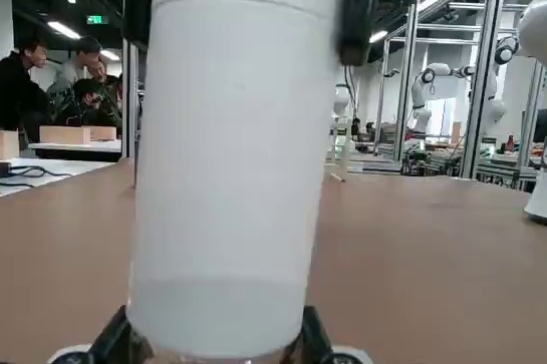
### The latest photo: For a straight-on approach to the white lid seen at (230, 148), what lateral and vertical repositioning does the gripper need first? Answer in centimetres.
0.6 to the right, 6.9 up

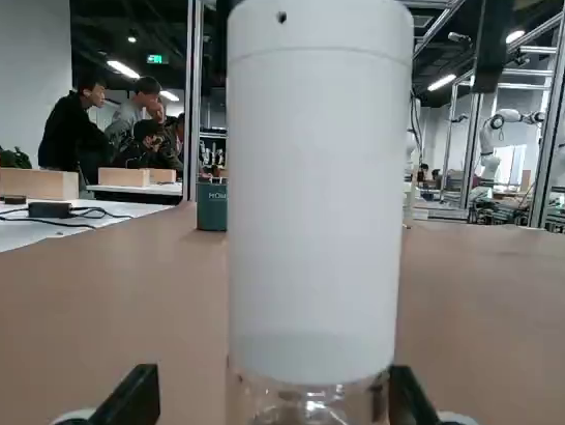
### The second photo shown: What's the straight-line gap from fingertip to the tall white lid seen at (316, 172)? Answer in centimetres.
8.3

